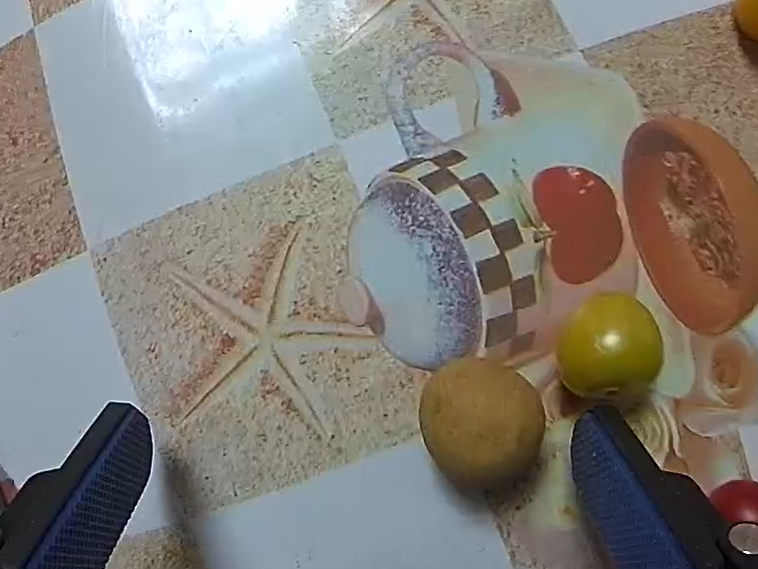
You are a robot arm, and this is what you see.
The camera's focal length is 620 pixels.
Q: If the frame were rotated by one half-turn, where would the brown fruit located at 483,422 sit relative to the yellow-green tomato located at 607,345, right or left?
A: right
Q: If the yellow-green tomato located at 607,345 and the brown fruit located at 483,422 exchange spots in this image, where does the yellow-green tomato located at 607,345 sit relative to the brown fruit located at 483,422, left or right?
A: left
